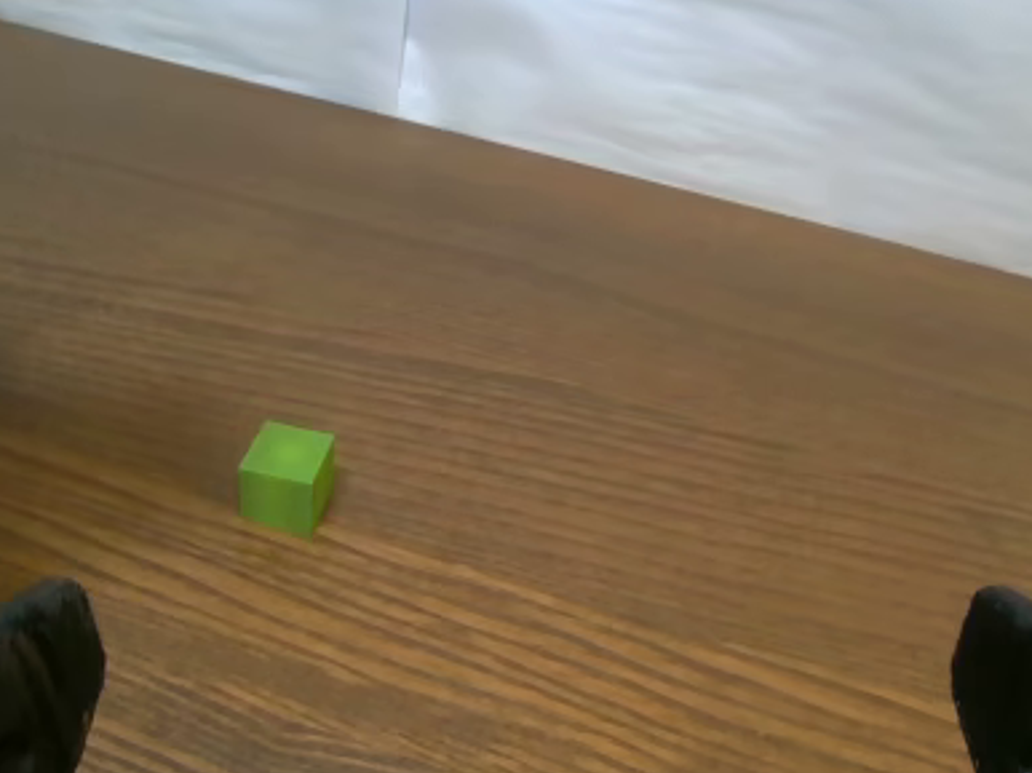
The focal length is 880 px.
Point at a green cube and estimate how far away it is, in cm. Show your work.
Location: (284, 474)
Opposite edges: (276, 528), (296, 426)
Apparent size = sqrt((296 - 276)^2 + (528 - 426)^2) = 104 px
True size ≈ 3.8 cm
Depth = focal length * true size / apparent size = 880 * 3.8 / 104 = 32.2 cm
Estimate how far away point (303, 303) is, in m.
0.429
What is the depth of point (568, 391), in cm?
40.8
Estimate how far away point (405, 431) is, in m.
0.366
